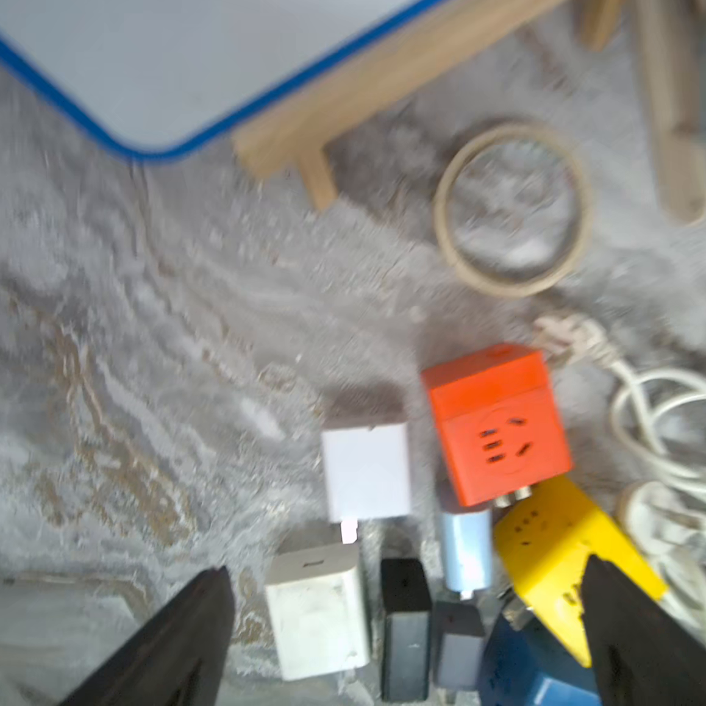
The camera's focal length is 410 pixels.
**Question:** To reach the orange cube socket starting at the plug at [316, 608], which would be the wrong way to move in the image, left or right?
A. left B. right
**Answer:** A.

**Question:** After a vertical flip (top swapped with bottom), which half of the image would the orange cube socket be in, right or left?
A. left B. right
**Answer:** B.

